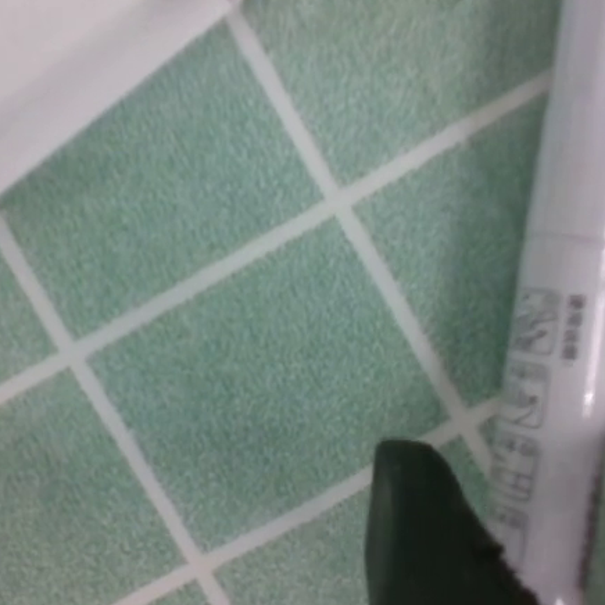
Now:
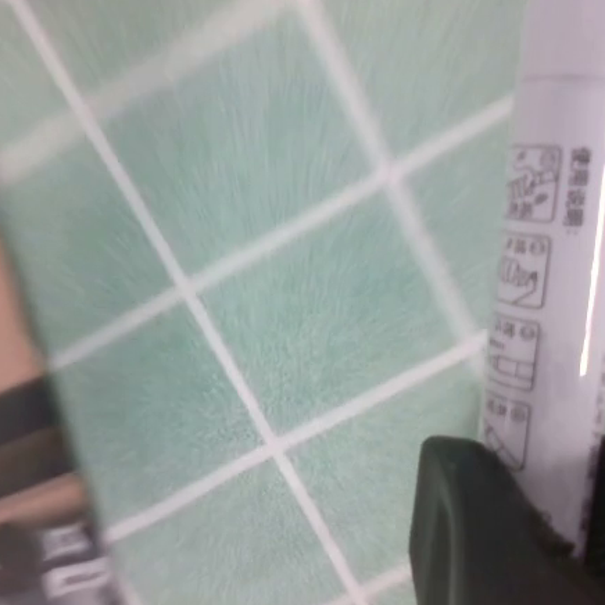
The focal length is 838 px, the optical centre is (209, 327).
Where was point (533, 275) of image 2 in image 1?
moved
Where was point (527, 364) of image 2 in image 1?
moved
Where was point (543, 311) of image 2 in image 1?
moved
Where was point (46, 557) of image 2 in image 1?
out of view
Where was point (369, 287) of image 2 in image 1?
hidden
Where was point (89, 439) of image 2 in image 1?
out of view
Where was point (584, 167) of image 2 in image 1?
moved
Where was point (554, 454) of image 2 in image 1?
moved
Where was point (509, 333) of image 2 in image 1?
moved
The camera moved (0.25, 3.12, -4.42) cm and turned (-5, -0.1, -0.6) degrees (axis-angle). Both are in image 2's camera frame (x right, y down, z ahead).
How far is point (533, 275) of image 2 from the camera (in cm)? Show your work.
Same point in image 1: it moved, so can't triangulate
Estimated depth ≈ 10.4 cm
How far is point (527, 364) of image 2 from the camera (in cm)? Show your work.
Same point in image 1: it moved, so can't triangulate
Estimated depth ≈ 10.6 cm
